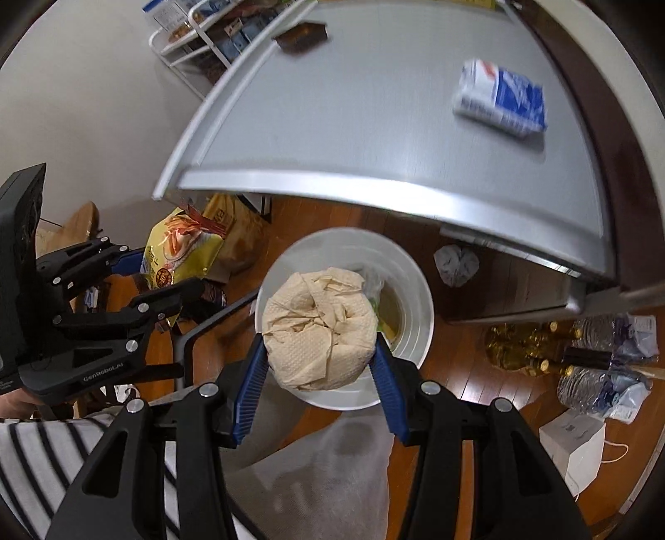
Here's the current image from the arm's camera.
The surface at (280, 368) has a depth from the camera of 10.1 centimeters.
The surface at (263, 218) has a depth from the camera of 96.7 centimeters.
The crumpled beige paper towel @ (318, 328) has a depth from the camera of 10.7 centimeters.
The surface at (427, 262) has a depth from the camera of 81.5 centimeters.
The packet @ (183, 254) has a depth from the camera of 14.9 centimeters.
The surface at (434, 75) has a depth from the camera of 15.3 centimeters.
